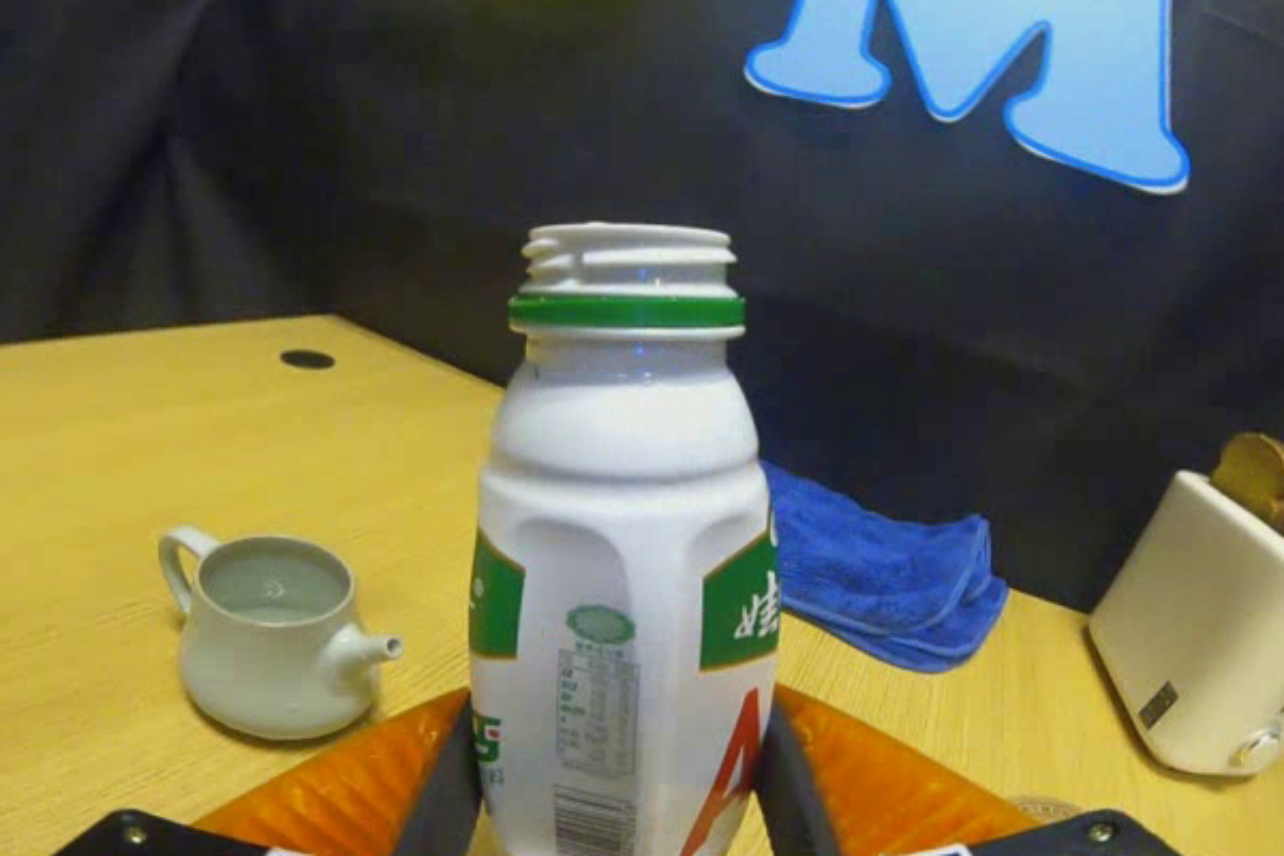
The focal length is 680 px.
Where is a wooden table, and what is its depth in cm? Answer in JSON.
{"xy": [54, 476], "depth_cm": 32.0}
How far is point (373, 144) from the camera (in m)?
0.66
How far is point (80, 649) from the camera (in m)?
0.21
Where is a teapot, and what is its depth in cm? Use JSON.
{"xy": [272, 647], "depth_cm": 18.3}
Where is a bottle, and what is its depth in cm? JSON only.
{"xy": [623, 604], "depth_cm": 9.0}
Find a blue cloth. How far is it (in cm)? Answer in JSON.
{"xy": [878, 572], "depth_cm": 40.2}
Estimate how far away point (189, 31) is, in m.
0.72
